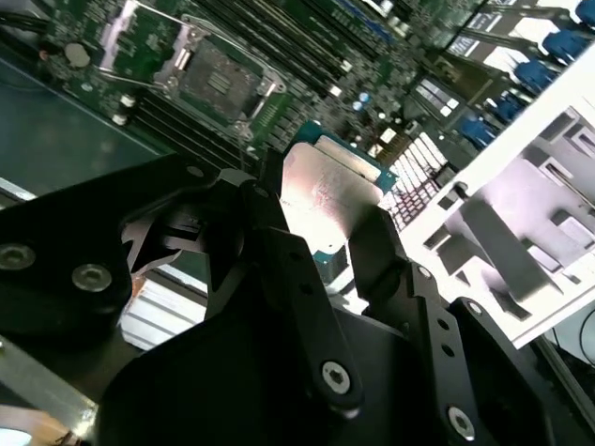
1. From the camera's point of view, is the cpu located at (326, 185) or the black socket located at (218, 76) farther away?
The black socket
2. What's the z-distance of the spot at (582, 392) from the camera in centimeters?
Around 118.1 cm
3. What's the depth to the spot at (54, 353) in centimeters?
Around 6.0 cm
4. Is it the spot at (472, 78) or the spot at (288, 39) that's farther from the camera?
The spot at (288, 39)
